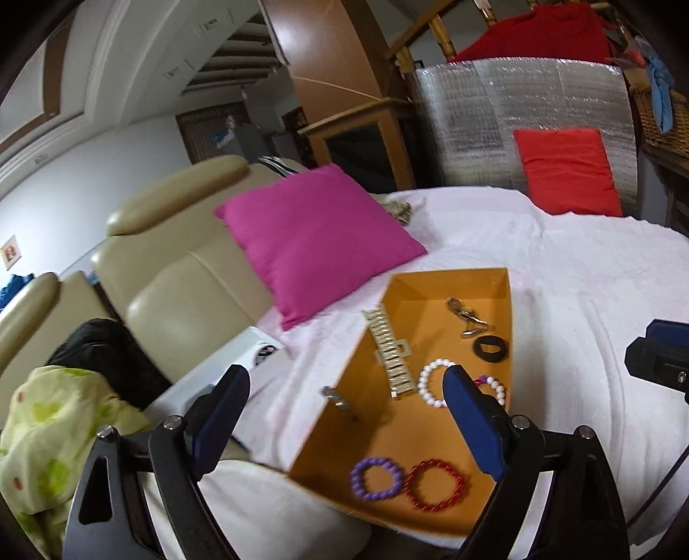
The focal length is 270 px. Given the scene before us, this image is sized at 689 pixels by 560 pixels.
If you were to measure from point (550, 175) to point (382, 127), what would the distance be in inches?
26.08

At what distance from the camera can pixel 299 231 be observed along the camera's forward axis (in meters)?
0.543

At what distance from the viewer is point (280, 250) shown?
1.747 feet

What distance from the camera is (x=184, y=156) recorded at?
3293mm

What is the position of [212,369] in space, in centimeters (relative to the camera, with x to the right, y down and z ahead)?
(-26.9, 15.0, 47.5)

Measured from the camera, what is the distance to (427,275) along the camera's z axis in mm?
429

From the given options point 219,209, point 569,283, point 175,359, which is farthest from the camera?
point 219,209

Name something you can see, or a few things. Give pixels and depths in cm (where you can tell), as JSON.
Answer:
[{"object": "red cushion", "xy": [568, 172]}, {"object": "black ring", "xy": [491, 347]}, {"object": "open orange tray", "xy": [448, 282], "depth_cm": 41.7}, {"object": "purple bracelet", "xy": [375, 478]}, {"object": "white bead bracelet", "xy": [430, 384]}, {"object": "white box", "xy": [241, 358]}]

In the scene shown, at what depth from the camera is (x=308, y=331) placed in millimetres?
512

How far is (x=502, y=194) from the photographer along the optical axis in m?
0.664

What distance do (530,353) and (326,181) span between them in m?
0.592

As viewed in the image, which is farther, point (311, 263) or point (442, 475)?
point (311, 263)

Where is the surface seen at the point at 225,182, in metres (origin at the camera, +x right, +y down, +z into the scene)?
(-0.383, -0.363, 0.729)

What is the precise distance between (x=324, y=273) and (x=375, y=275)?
124mm

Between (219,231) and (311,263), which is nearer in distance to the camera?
(311,263)

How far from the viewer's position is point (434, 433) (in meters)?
0.260

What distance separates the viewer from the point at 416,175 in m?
0.999

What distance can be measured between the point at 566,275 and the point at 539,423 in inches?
12.31
